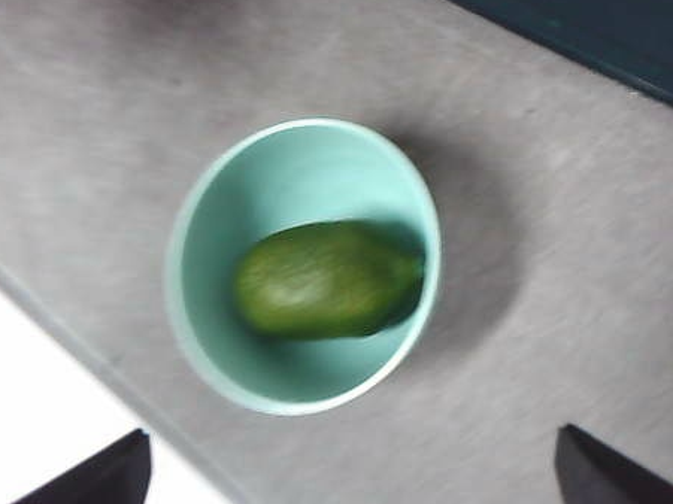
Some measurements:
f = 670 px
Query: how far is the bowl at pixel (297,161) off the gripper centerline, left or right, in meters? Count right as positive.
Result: -0.025
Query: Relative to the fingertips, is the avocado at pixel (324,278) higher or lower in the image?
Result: Higher.
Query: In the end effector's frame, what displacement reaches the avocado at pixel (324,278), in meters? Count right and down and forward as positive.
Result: -0.012, 0.026, 0.159
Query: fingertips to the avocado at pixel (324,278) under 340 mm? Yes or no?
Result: Yes.
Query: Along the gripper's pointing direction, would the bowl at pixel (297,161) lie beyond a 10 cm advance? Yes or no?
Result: Yes.
